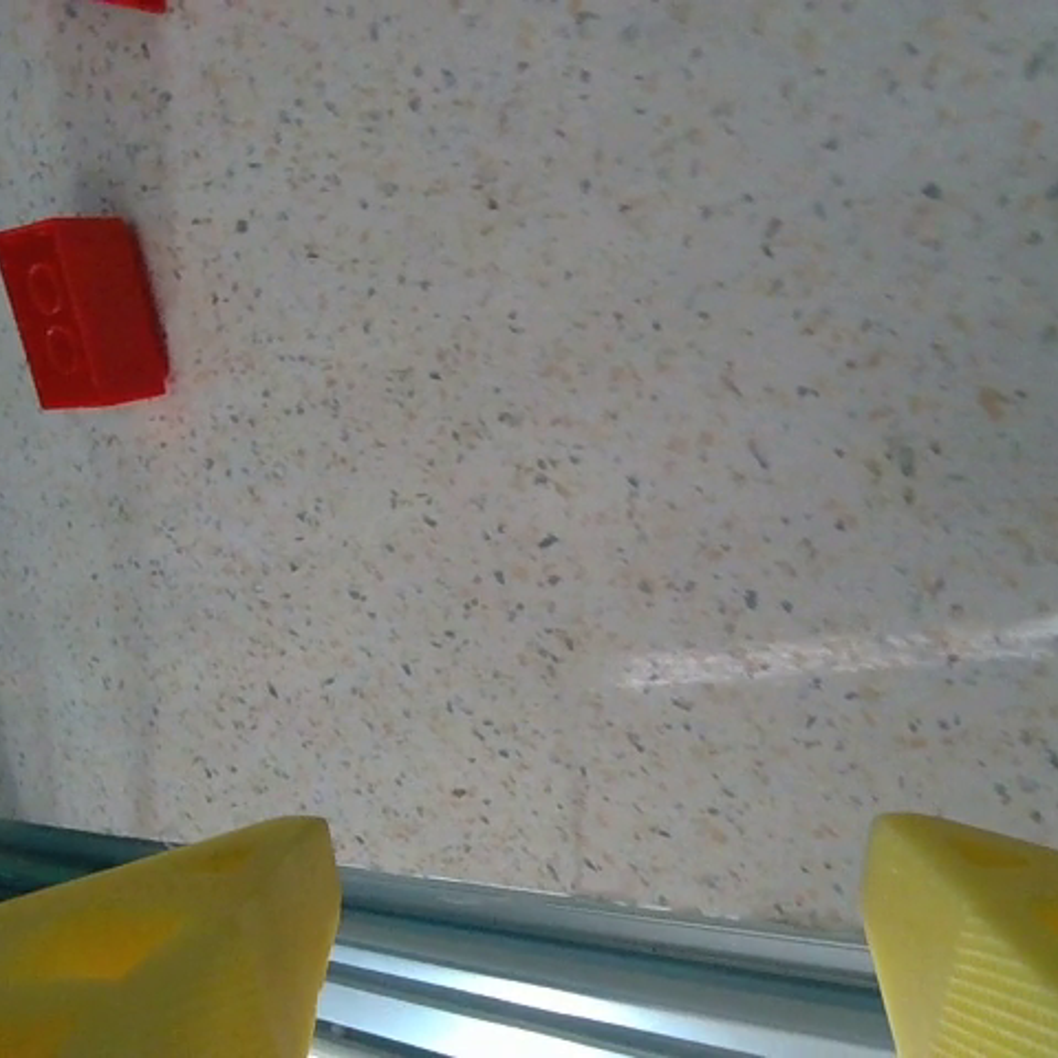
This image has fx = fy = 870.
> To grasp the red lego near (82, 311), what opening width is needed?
3.8cm
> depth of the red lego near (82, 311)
22.1cm
